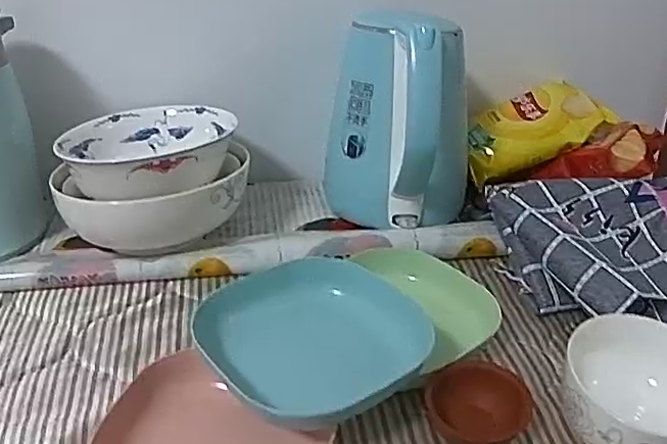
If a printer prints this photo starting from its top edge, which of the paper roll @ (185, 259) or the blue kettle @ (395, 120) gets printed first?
the blue kettle
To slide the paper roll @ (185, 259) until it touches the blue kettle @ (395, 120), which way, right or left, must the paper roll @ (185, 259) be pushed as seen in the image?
right
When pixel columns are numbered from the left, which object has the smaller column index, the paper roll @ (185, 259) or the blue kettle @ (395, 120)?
the paper roll
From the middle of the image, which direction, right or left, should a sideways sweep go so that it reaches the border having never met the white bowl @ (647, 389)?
left
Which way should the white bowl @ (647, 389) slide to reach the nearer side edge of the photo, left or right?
right
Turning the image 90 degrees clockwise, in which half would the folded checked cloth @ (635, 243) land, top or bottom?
bottom
